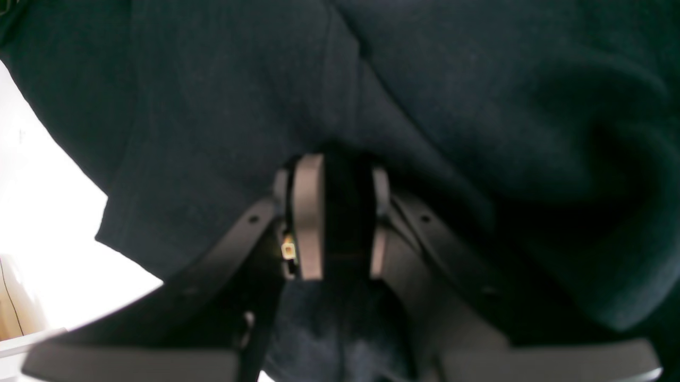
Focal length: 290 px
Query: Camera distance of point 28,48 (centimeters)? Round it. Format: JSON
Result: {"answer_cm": 15}
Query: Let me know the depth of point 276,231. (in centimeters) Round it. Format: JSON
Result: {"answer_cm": 9}
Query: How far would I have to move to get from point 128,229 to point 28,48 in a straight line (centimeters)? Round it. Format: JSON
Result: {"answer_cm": 11}
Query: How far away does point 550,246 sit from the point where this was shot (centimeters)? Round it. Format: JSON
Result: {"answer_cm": 9}
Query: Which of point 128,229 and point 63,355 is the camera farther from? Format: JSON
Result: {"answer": "point 128,229"}
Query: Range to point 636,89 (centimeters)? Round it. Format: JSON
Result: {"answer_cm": 8}
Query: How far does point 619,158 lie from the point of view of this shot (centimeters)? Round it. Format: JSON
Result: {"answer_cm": 8}
